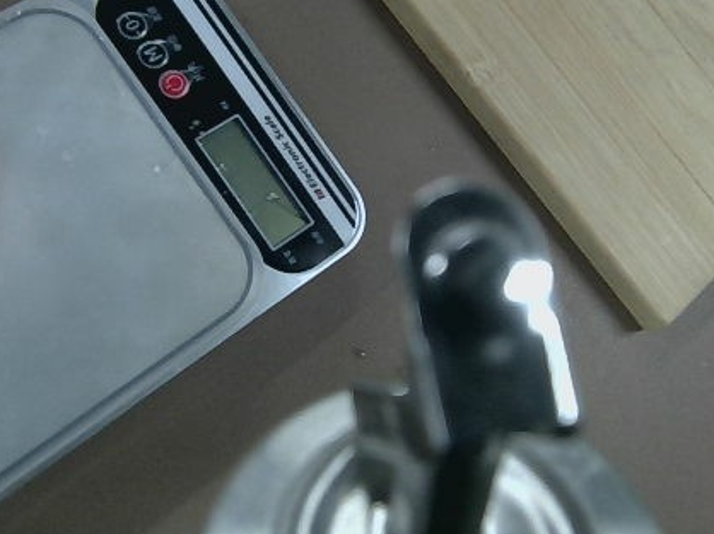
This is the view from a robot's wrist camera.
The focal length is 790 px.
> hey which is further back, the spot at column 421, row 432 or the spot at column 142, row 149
The spot at column 142, row 149
